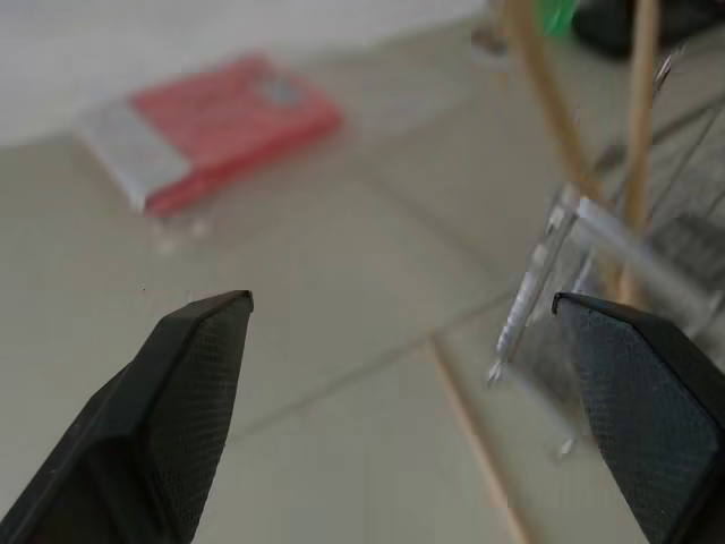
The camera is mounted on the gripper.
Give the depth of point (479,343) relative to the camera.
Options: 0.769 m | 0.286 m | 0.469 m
0.286 m

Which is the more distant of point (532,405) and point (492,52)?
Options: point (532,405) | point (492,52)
point (492,52)

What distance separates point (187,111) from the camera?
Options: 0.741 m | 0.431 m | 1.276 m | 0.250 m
0.431 m

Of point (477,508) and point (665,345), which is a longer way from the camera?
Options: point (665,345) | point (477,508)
point (477,508)

